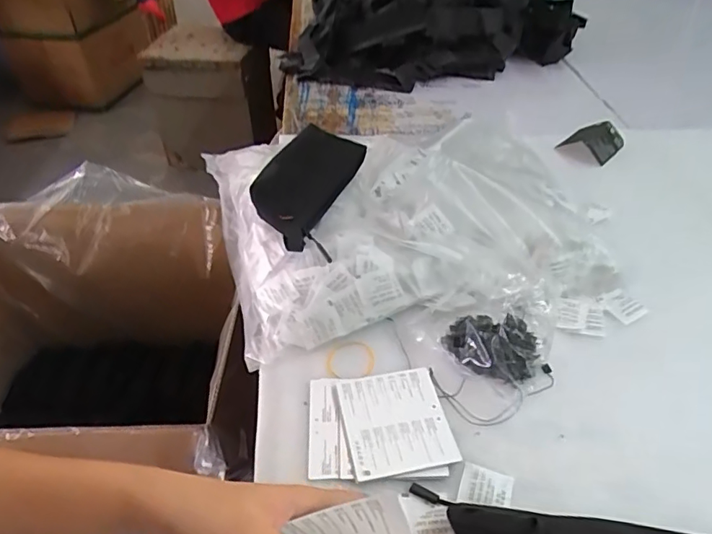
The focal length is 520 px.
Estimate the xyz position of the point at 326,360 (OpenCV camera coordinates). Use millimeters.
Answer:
(-30, 93, 522)

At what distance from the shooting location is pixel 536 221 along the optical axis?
1.969 feet

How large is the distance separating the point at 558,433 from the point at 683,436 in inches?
4.21

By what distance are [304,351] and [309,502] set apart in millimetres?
226

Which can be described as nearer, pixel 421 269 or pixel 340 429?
pixel 340 429

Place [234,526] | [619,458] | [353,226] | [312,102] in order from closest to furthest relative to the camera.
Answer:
[234,526]
[619,458]
[353,226]
[312,102]

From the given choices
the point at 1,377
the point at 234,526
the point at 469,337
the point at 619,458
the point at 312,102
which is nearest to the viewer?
the point at 234,526

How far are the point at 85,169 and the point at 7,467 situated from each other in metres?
0.777

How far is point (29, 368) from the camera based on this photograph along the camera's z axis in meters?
1.159

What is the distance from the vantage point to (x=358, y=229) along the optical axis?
58.3cm

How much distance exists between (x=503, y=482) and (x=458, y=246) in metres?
0.245

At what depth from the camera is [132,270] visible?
105.5 cm

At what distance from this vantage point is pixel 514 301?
1.881 feet

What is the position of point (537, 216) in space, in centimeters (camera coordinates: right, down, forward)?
(21.1, -5.8, 60.7)

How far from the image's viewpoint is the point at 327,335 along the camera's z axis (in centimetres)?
53.3

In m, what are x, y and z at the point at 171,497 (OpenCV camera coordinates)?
(-0.109, 0.137, 0.309)

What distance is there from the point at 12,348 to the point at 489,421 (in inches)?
44.34

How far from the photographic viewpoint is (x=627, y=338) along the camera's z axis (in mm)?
559

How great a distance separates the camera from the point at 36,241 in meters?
0.990

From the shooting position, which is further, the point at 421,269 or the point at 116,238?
the point at 116,238

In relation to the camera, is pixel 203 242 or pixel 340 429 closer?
pixel 340 429

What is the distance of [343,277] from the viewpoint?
541 mm

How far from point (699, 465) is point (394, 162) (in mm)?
471
